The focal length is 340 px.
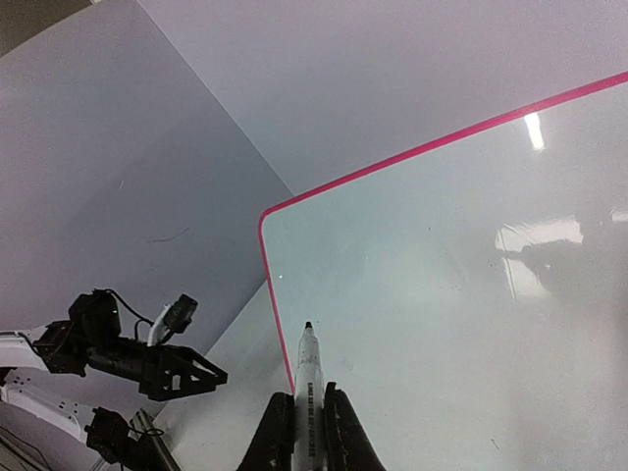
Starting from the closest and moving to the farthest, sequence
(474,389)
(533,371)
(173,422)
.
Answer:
(533,371)
(474,389)
(173,422)

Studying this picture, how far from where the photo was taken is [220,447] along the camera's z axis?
19.43 inches

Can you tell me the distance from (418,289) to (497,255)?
6.8 centimetres

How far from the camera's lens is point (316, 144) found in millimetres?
843

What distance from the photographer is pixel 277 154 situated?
96.4 centimetres

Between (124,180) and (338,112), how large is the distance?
548 millimetres

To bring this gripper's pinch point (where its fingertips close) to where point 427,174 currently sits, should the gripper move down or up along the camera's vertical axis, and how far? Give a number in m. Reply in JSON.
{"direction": "up", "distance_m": 0.096}

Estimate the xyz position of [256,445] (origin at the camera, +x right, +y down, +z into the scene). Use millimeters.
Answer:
(-11, 46, 64)

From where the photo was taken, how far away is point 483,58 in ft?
1.49

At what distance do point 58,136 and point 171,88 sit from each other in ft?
1.14

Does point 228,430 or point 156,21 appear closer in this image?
point 228,430

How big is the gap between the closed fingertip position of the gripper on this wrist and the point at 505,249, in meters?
0.17

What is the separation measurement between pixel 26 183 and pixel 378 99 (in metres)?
0.82

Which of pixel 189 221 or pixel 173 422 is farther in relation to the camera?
pixel 189 221

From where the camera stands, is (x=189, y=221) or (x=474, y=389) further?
(x=189, y=221)

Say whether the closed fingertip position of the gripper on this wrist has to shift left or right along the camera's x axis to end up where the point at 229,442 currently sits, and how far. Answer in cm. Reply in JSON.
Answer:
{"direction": "left", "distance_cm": 13.4}

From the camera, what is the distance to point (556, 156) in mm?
160

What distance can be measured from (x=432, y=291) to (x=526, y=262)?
0.246 ft

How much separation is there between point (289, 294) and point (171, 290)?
56.6 centimetres

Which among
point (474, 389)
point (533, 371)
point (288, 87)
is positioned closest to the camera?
point (533, 371)

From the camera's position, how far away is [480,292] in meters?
0.21

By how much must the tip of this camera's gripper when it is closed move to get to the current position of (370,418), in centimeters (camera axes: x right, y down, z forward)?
(5.9, 12.1, 19.2)

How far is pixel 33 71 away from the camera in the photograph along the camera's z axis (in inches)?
23.82

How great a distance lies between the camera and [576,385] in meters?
0.15

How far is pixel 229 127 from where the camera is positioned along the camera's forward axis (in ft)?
3.15

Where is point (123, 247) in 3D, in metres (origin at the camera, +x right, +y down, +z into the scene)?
(-0.447, 0.027, 0.746)

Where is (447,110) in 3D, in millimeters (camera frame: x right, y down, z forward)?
(266, -237, 569)
